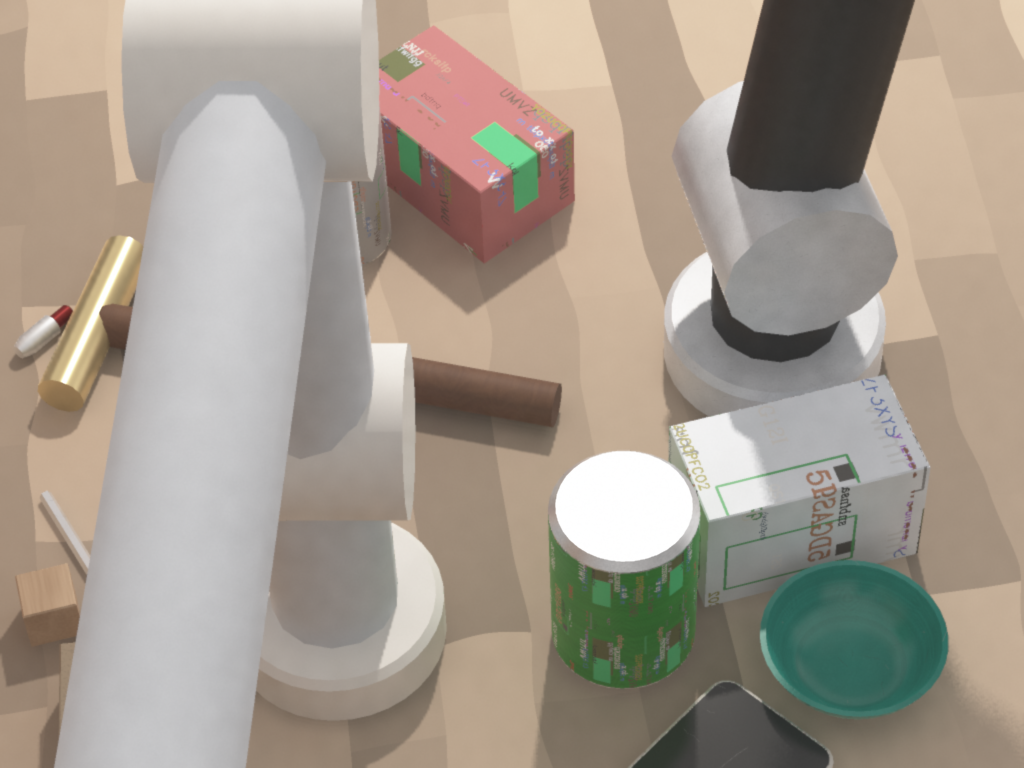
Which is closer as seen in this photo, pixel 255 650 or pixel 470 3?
pixel 255 650

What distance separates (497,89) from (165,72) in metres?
0.554

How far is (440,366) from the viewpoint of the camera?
1471mm

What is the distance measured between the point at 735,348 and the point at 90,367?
35.6 cm

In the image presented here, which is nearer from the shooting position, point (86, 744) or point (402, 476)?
point (86, 744)

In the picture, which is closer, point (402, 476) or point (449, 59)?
point (402, 476)

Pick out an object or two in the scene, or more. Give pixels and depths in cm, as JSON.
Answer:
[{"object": "can", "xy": [623, 568], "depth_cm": 128.2}]

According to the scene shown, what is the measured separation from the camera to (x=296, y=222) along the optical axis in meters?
1.004

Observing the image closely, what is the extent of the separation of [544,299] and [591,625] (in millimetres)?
270

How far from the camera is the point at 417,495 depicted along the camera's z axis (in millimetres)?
1447

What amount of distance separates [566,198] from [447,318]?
10.9 centimetres

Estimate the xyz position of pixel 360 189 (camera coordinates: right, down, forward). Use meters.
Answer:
(-0.085, -0.109, 1.502)

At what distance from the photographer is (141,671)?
0.896 meters

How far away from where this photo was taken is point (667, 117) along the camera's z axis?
1623 mm

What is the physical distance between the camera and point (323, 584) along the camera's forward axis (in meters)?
1.301

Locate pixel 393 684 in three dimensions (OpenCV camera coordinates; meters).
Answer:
(-0.059, 0.150, 1.345)

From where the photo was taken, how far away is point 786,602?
1370 millimetres

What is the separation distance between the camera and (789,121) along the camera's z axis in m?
1.322
